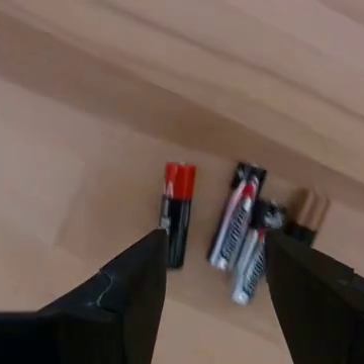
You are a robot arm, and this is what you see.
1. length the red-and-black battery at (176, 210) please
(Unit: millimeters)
49mm
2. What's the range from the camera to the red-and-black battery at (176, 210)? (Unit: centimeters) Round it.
15cm
